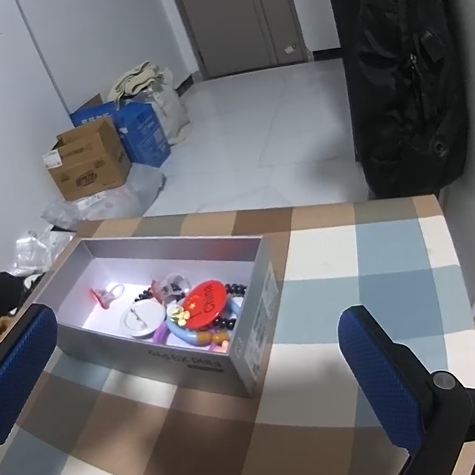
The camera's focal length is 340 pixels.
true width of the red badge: 42 mm
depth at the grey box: 310 mm
